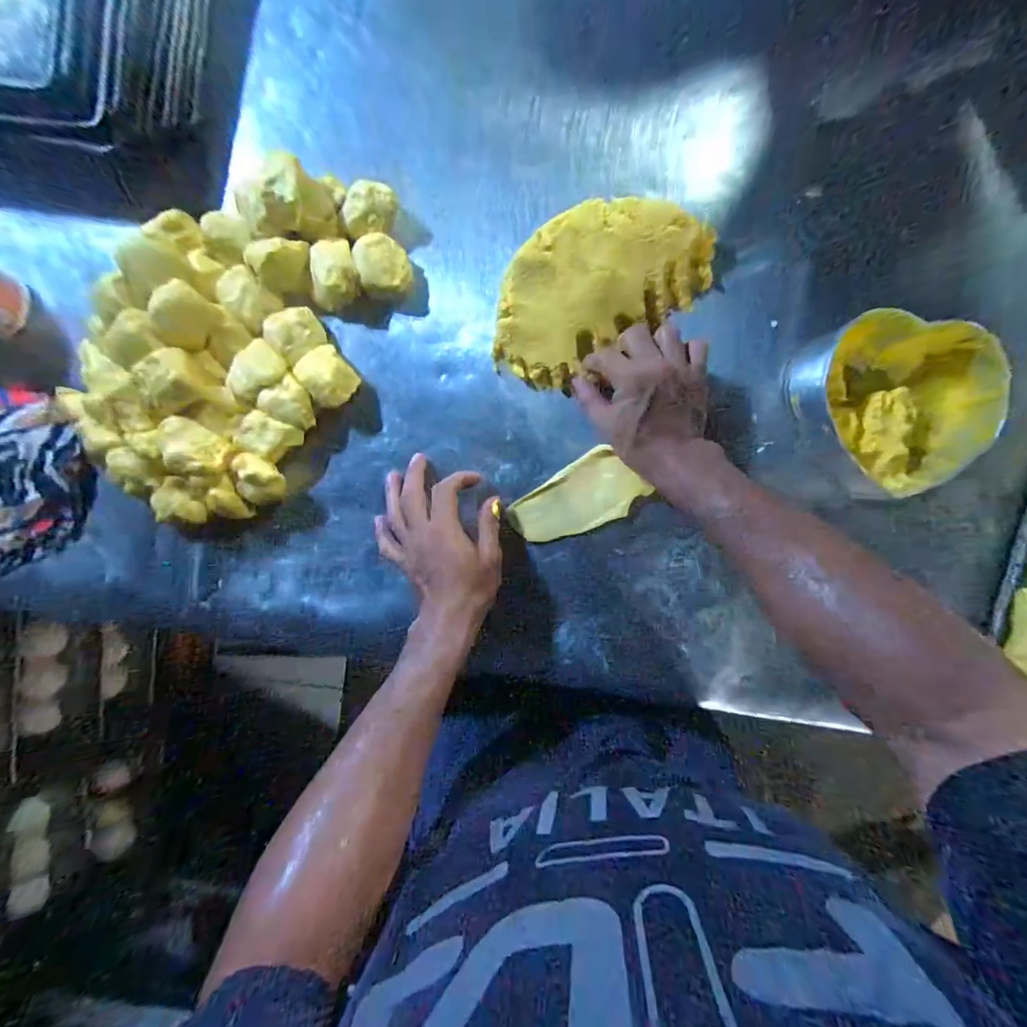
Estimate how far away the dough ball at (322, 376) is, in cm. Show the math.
Opposite edges: (306, 352), (346, 403)
Actual size ≈ 6.3 cm
Size in the image = √((346 - 306)² + (403 - 352)²) = 65 px
Focal length ≈ 440 px
Depth = focal length × actual size / size in the image = 440 × 6.3 / 65 = 42.6 cm
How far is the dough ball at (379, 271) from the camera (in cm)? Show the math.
Opposite edges: (382, 233), (382, 301)
Actual size ≈ 6.7 cm
Size in the image = 301 - 233 = 68 px
Depth = focal length × actual size / size in the image = 440 × 6.7 / 68 = 43.4 cm
